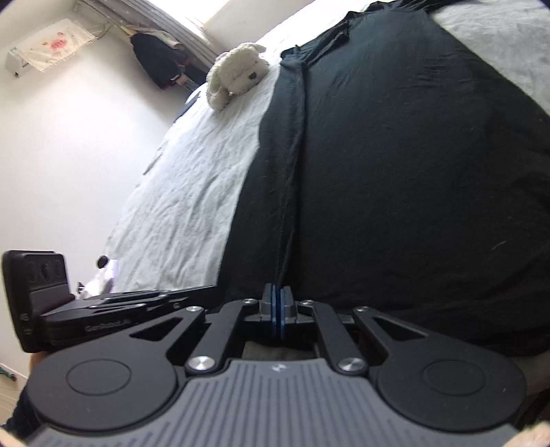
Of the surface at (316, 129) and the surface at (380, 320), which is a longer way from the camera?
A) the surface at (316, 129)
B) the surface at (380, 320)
A
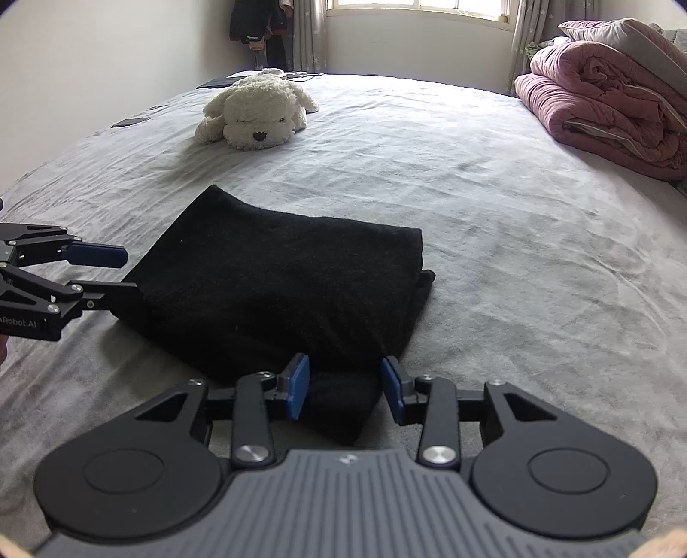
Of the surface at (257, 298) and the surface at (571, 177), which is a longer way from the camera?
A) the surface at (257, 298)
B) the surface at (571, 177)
B
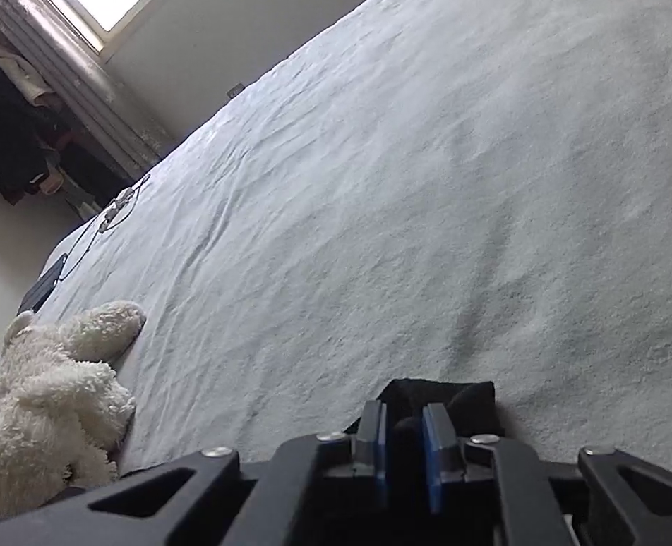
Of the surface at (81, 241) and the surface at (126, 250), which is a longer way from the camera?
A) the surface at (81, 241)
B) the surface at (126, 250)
A
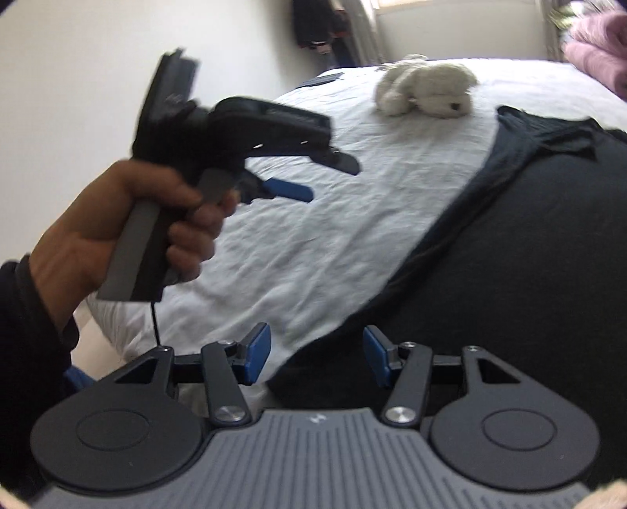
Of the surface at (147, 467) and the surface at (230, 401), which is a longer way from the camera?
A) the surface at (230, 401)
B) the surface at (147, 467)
A
